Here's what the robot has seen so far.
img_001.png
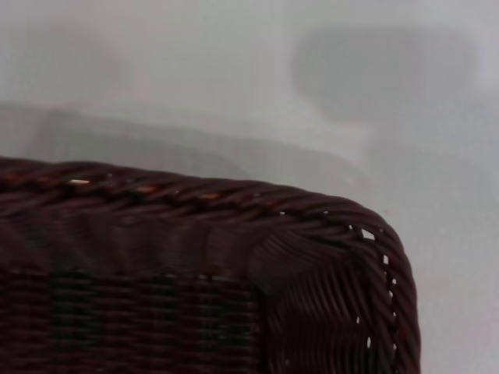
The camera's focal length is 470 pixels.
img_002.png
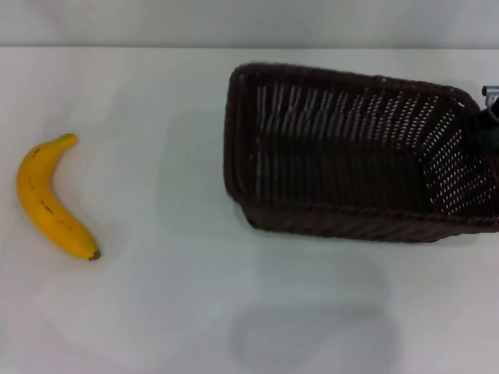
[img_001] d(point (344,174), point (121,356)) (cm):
14.7
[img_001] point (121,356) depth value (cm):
23.1
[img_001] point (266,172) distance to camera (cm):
25.4
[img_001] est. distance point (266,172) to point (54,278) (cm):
11.8
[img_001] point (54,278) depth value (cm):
23.0
